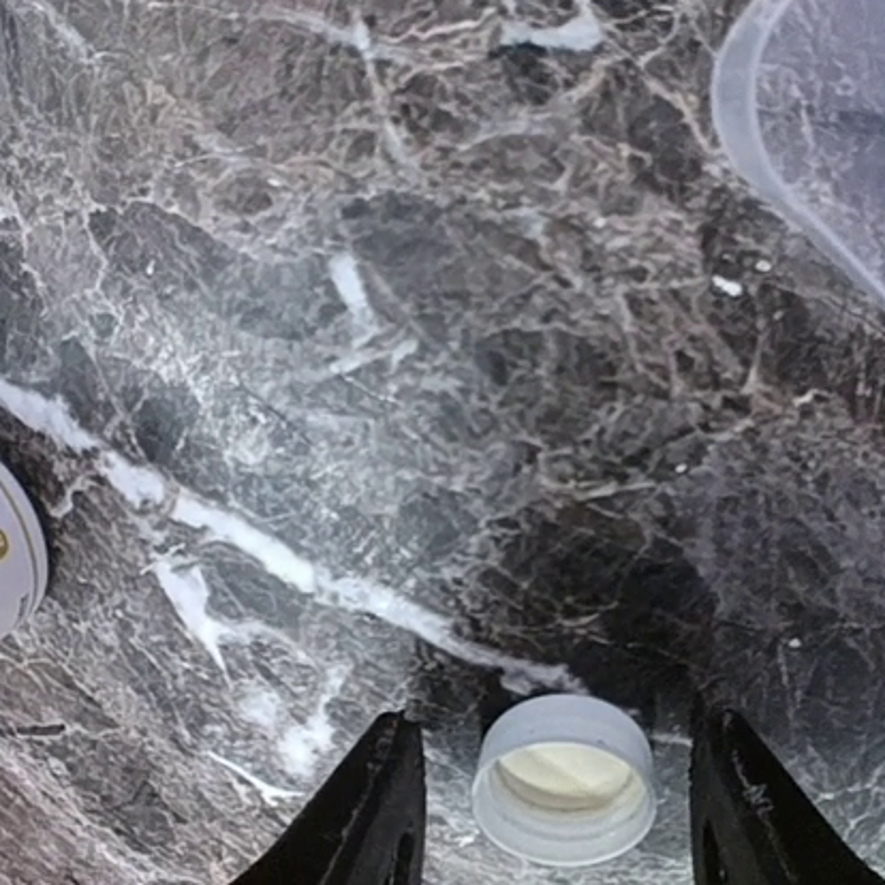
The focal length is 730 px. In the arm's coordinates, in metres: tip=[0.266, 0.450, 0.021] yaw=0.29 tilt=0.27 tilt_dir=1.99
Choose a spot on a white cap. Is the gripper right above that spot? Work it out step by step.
White cap: pixel (563, 796)
Where the gripper would land: (557, 748)
Error right in the picture ~ 0.001 m
Error up in the picture ~ -0.006 m
Picture right, in the arm's axes = (cos(yaw), sin(yaw)) = (cos(0.29), sin(0.29)) = (0.958, 0.286)
Picture up, in the arm's axes = (-sin(yaw), cos(yaw)) = (-0.286, 0.958)
Move = error right * picture right + error up * picture up = 0.001 * (0.958, 0.286) + (-0.006) * (-0.286, 0.958) = (0.003, -0.005) m
New position = tip + move = (0.266, 0.450) + (0.003, -0.005) = (0.269, 0.445) m
Distance to move = sqrt(0.003**2 + (-0.005)**2) = 0.006 m
Lined up (within 0.02 m)? 0.006 < 0.02, so yes
